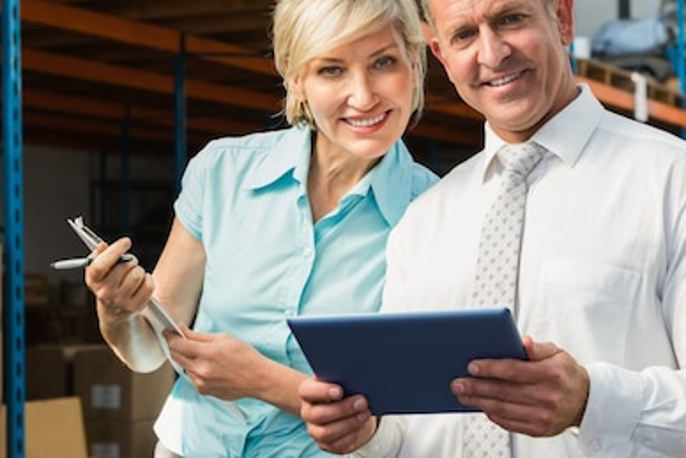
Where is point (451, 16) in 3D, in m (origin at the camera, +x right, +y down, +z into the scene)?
(0.18, -0.35, 2.15)

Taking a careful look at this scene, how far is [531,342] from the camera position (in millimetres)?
1734

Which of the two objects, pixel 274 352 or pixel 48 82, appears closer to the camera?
pixel 274 352

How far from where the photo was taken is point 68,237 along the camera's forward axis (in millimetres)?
14846

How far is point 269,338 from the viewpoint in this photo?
243cm

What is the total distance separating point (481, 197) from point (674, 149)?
13.7 inches

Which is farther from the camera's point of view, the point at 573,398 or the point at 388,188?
the point at 388,188

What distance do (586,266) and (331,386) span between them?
0.43 m

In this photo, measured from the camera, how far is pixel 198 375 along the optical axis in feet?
7.59

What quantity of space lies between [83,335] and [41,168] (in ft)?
12.5

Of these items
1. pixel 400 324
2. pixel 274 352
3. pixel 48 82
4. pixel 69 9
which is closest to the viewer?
pixel 400 324

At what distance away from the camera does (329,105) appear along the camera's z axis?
7.90 ft

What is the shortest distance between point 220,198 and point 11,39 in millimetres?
1666

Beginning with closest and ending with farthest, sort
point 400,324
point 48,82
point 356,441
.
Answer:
point 400,324
point 356,441
point 48,82

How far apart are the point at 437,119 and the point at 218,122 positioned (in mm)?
2255

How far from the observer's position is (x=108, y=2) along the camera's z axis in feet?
20.7

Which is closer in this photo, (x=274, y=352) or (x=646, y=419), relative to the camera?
(x=646, y=419)

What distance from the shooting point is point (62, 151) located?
15.0 meters

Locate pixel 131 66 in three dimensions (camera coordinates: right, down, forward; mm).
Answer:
(-1436, -1106, 8876)

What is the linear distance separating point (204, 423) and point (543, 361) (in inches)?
36.4

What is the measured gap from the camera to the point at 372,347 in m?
1.81

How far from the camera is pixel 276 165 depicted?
255 cm

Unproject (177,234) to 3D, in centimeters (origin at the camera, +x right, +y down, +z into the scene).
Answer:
(-33, 1, 262)
